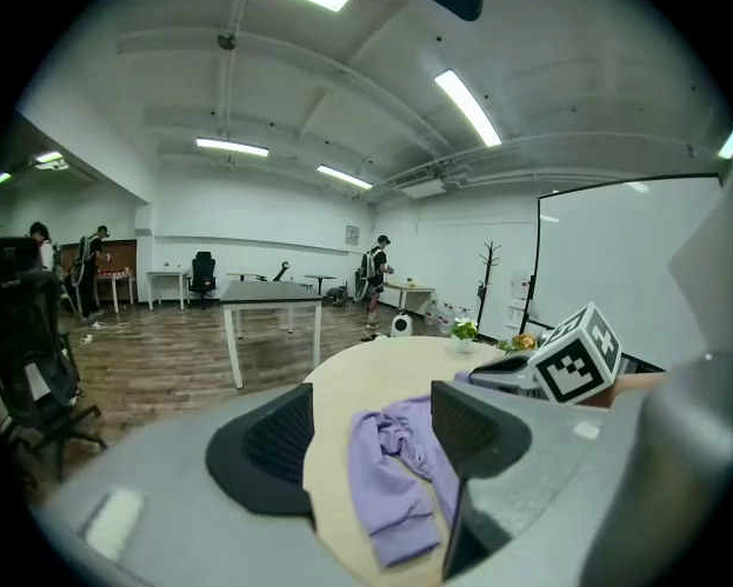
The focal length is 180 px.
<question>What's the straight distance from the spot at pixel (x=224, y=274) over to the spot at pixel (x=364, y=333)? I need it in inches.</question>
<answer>Just about 134.7 in.</answer>
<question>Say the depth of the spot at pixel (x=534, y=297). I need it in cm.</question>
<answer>It's about 93.6 cm away.</answer>
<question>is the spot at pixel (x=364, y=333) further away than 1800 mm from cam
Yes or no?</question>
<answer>yes</answer>
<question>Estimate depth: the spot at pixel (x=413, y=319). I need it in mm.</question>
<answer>The depth is 3784 mm.</answer>
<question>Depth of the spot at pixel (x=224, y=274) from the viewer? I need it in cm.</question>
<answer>Around 342.9 cm.</answer>
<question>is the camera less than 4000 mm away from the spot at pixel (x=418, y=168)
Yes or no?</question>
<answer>yes</answer>
